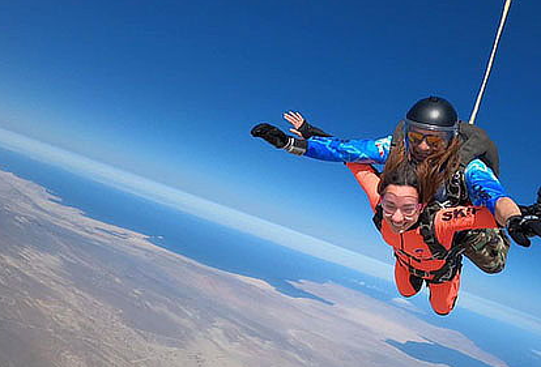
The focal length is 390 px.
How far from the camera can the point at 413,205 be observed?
7.67ft

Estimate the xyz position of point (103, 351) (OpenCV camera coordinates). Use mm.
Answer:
(-22998, 23786, 57922)

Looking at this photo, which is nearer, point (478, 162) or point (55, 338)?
point (478, 162)

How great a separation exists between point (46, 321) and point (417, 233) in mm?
68466

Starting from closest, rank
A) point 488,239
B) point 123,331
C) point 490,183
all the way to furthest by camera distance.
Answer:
point 490,183 < point 488,239 < point 123,331

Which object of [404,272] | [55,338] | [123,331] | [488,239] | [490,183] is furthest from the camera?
[123,331]

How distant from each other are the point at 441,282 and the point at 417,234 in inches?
42.7

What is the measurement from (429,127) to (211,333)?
83604 millimetres

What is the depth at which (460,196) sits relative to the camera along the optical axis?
8.09 ft

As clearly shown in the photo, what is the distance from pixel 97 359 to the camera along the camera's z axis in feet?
179

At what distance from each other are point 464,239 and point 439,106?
1038mm

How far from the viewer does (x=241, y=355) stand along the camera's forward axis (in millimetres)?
73247

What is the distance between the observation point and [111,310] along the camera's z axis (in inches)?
2956

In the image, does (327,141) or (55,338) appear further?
(55,338)

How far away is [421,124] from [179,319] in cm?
8599

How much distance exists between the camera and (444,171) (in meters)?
2.28

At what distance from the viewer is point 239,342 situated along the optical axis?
79.8 meters

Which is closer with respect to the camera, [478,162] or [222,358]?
[478,162]

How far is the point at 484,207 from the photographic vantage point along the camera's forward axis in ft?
7.04

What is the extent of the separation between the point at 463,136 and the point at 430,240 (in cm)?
76

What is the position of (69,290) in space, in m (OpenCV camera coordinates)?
(-35.76, 19.57, 75.90)

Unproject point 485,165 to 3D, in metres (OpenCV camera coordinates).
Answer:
(1.45, -0.12, 2.50)

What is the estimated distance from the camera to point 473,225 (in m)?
2.22
